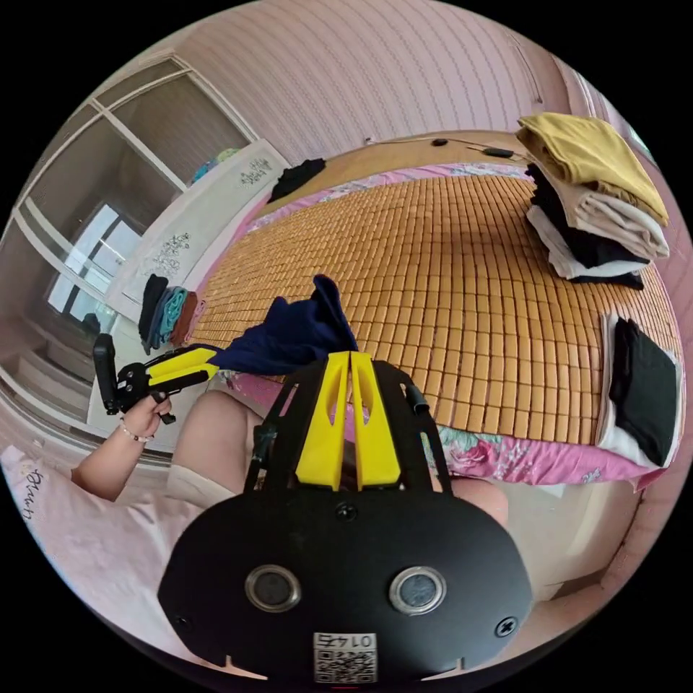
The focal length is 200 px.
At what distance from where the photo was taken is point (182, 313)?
0.844 metres

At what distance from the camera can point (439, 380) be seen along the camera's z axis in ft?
1.085

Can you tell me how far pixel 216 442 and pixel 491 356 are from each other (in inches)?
25.79

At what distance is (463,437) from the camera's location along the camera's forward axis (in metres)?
0.280

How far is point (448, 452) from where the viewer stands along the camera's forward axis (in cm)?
28.6

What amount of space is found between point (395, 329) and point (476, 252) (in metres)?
0.292

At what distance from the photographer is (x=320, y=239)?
70.9cm

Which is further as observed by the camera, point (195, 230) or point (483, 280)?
point (195, 230)

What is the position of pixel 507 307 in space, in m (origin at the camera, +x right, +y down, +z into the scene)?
(0.313, -0.094, 0.319)

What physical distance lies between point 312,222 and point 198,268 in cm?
104.1

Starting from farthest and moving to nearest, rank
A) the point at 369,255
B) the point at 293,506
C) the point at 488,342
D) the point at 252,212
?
the point at 252,212 > the point at 369,255 > the point at 488,342 > the point at 293,506

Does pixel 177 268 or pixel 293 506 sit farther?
pixel 177 268

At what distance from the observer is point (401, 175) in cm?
71.9

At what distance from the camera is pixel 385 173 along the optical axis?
2.583 feet

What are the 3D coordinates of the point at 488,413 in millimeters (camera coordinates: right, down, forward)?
(226, 94, 274)

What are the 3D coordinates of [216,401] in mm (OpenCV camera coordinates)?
(-387, 135, 515)

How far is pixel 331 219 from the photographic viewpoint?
748 millimetres

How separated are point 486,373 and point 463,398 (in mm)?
59

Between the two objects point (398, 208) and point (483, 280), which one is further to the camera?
point (398, 208)

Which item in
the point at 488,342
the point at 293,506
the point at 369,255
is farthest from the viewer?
the point at 369,255

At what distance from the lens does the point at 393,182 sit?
2.329 ft

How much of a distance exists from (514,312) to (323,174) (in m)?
1.683

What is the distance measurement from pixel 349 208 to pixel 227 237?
1.215 meters
